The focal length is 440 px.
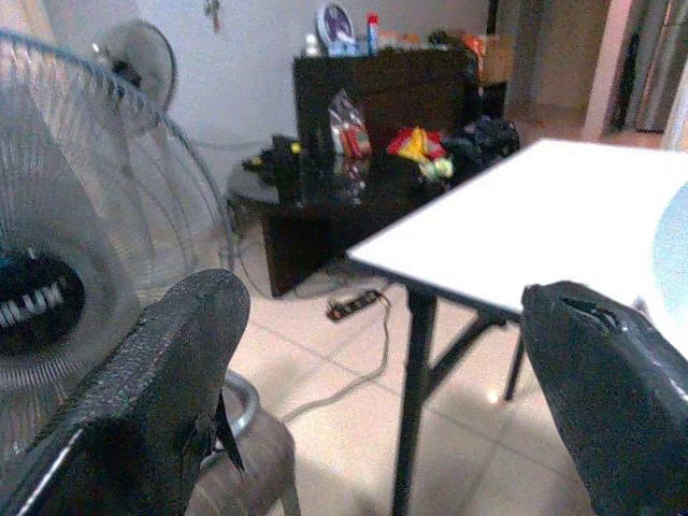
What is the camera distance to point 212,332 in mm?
79

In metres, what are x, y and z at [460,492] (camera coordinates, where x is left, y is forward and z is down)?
(-0.228, 0.876, 0.471)

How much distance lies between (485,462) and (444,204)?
1.935 ft

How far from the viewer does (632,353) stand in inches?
2.58

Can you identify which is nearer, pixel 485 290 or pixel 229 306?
pixel 229 306

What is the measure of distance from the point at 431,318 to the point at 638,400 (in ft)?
1.468

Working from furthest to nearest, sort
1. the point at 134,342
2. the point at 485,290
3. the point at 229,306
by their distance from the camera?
1. the point at 485,290
2. the point at 229,306
3. the point at 134,342

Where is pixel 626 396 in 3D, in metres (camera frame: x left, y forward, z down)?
(-0.042, 0.066, 0.021)

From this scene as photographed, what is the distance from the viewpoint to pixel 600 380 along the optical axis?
0.071 meters

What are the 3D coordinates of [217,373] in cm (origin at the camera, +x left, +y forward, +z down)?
(2.5, 8.5, 2.2)

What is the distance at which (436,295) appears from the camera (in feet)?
1.514

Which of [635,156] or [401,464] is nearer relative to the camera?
[401,464]

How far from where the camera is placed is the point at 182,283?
0.084m

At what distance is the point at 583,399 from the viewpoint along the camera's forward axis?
0.249 feet

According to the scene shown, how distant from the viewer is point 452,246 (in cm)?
53.7

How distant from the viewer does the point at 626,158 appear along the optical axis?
0.840 meters

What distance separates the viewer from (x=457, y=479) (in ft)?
2.948

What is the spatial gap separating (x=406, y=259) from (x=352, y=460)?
2.007ft

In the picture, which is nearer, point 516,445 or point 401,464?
point 401,464

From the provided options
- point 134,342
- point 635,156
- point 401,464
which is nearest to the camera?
point 134,342
